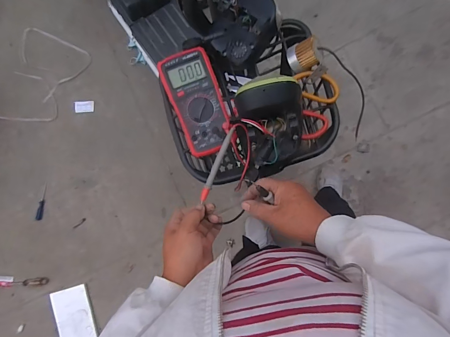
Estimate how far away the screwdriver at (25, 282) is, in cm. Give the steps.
Edges: (5, 283), (49, 280)
Real size across the line of sight ≈ 20.0 cm
Apparent size = √((49 − 5)² + (283 − 280)²) = 44 px
Focal length ≈ 310 px
Depth = focal length × real size ÷ apparent size = 310 × 20.0 ÷ 44 = 140.9 cm
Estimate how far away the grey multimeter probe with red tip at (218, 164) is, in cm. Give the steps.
Edges: (233, 126), (200, 203)
Real size across the line of sight ≈ 13.4 cm
Apparent size = √((233 − 200)² + (203 − 126)²) = 84 px
Depth = focal length × real size ÷ apparent size = 310 × 13.4 ÷ 84 = 49.5 cm
